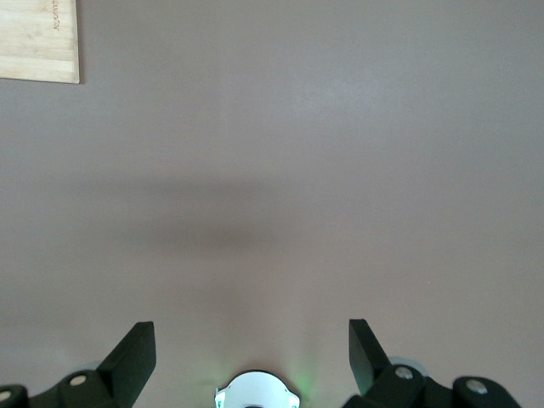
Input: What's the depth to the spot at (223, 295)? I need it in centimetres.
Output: 67.7 centimetres
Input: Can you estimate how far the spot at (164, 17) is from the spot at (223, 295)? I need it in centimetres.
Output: 53.1 centimetres
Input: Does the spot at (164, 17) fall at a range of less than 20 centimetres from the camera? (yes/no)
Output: No
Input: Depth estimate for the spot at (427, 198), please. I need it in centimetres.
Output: 62.1 centimetres
